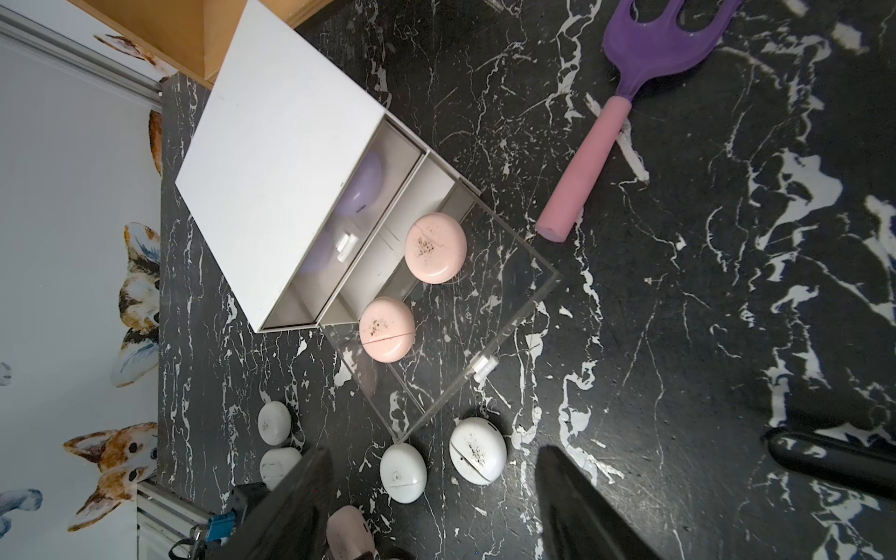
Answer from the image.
1. How far in the gripper's pointing direction does the round pink case near <437, 238> lie beyond the fingertips?
0.153 m or so.
2. Please tell me if, in the camera image, the end effector must shift up or down to be aimed at the round pink case near <437, 238>.
Up, in its own frame.
